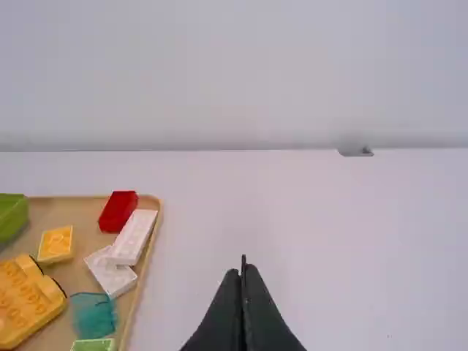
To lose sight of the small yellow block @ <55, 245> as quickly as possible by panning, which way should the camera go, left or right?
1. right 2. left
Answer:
1. right
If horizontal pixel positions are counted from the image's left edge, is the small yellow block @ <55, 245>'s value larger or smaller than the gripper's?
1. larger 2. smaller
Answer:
2. smaller
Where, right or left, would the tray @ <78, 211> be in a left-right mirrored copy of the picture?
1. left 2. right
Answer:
2. right
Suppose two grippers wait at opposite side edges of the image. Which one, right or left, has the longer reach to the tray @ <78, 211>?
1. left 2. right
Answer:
2. right
